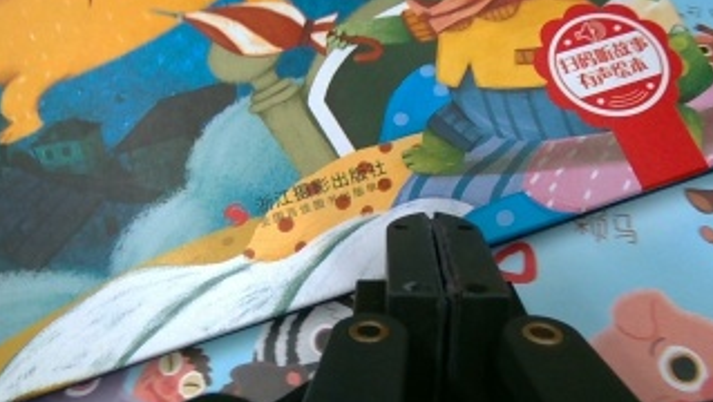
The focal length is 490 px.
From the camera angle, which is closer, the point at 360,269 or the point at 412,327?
the point at 412,327

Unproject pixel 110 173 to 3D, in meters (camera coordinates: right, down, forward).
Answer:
(-0.057, -0.006, 0.116)

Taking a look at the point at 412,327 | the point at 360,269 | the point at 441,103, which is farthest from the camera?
the point at 441,103

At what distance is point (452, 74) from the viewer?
12.3 centimetres

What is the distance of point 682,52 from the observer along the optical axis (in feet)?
0.420

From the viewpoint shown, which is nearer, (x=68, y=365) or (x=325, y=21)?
(x=68, y=365)

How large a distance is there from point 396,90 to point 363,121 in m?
0.012

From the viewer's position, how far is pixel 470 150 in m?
0.122

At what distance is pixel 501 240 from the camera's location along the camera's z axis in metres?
0.112

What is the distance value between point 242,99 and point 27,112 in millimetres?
58

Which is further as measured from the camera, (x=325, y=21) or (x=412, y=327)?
(x=325, y=21)

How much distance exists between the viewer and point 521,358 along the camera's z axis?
60 millimetres

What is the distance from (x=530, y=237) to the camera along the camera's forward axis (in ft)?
0.377

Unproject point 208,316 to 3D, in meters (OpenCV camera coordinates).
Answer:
(-0.034, 0.026, 0.112)

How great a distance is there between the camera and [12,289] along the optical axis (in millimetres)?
103

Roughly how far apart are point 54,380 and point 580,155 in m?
0.133

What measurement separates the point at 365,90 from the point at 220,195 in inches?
1.66

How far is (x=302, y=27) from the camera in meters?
0.141

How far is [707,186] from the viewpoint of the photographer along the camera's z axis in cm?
11.7

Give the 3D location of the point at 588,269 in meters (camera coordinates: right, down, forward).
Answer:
(0.054, 0.016, 0.110)

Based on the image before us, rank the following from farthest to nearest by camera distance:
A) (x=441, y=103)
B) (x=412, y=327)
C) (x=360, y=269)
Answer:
(x=441, y=103) > (x=360, y=269) > (x=412, y=327)

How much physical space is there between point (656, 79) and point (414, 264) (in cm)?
9.5
